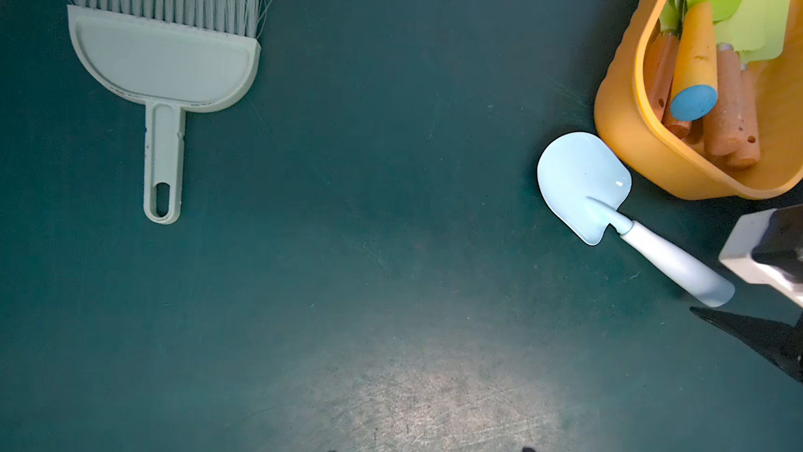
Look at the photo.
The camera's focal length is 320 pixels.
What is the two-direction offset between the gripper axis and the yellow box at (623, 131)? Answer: 153 mm to the right, then 66 mm up
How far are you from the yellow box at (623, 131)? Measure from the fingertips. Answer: Roughly 263 mm
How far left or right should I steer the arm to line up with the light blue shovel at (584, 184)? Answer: 134 mm to the right
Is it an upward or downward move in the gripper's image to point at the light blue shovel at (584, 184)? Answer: Up
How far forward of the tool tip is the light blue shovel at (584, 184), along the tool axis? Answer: Roughly 211 mm
